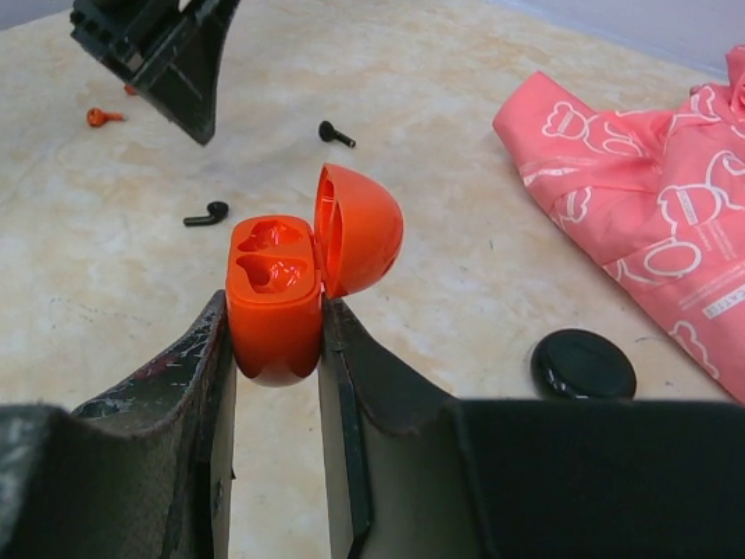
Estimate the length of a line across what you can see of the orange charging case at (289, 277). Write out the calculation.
Real span ≈ 4.9 cm
Edges: (235, 351), (366, 176)
Span in the image = √((366 - 235)² + (351 - 176)²) = 219 px
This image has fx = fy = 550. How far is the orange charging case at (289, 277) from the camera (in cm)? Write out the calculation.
Distance = focal length × real span / span in the image = 550 × 4.9 / 219 = 12.3 cm
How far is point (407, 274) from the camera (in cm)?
34.0
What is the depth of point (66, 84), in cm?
52.6
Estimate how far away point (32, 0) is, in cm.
68.5
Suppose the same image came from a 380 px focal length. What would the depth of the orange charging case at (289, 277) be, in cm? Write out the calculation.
Distance = focal length × real span / span in the image = 380 × 4.9 / 219 = 8.5 cm
